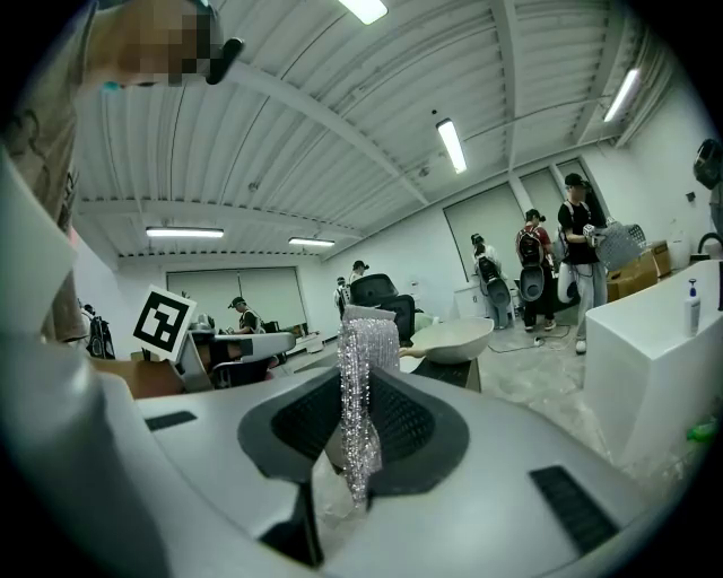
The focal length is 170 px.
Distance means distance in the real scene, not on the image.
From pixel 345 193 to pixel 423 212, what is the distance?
2027 mm

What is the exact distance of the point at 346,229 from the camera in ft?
13.575

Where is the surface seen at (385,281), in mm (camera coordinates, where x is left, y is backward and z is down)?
(-178, -1153, -25)

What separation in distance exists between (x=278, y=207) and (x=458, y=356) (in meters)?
3.162

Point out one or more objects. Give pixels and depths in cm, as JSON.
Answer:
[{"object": "silvery scrubber", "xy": [367, 351], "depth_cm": 10.1}]

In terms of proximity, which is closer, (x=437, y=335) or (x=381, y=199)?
(x=437, y=335)

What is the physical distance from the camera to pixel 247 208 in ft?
7.656

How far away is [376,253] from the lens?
15.136 ft

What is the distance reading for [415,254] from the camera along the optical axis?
3963 mm

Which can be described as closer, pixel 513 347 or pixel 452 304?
pixel 513 347

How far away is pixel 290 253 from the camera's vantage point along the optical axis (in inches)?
192.33

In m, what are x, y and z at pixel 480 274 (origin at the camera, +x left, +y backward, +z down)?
(-1.923, -2.375, -0.167)

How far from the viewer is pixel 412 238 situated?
3.977m

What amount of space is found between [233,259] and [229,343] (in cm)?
464.3

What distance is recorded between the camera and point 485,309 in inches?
106.03

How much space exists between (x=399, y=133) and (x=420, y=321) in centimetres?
223.6

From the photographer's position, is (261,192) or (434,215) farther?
(434,215)

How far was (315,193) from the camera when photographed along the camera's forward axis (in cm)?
257.6
